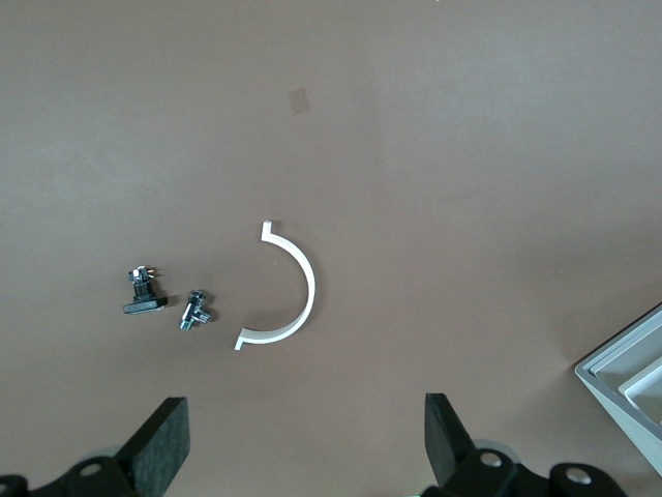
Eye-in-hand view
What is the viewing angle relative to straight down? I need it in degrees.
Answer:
11°
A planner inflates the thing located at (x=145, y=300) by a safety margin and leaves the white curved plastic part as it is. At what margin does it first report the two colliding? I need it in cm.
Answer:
11 cm
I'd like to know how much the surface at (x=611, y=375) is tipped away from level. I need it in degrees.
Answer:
85°
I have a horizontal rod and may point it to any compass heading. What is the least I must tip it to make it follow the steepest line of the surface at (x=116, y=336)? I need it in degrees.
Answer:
0°
